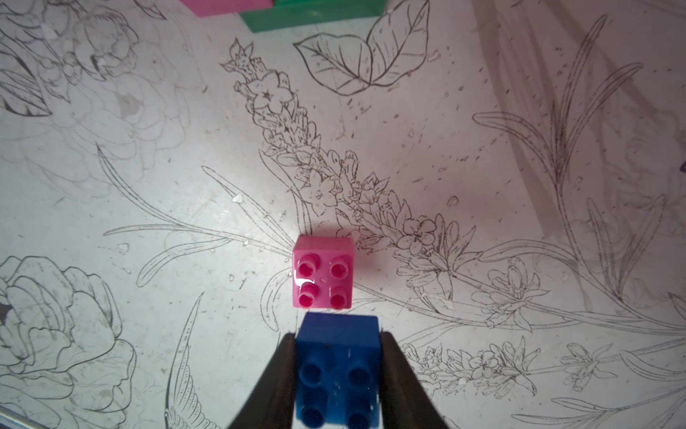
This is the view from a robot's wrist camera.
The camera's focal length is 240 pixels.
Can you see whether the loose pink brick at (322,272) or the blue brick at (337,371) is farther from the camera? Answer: loose pink brick
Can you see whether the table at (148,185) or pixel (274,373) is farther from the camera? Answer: table at (148,185)
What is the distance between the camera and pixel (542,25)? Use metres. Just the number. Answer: 0.117
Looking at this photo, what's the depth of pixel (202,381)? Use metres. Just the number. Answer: 0.165
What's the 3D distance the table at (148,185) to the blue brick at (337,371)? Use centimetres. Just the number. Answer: 13.3
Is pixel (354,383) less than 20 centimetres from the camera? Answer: Yes.
